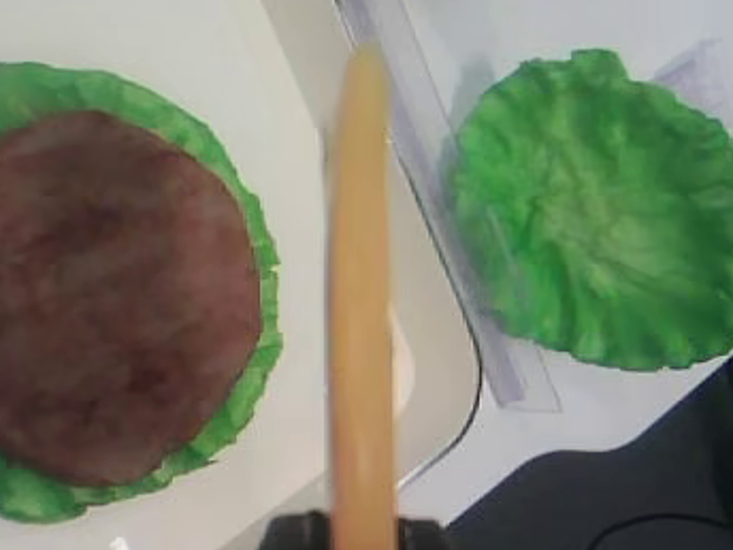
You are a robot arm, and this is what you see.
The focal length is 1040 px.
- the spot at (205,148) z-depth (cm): 29.4
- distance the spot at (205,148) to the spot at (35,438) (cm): 9.3
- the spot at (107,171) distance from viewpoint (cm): 26.1
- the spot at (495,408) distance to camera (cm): 39.5
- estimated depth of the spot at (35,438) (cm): 25.1
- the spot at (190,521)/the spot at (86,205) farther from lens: spot at (190,521)
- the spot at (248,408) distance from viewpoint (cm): 30.1
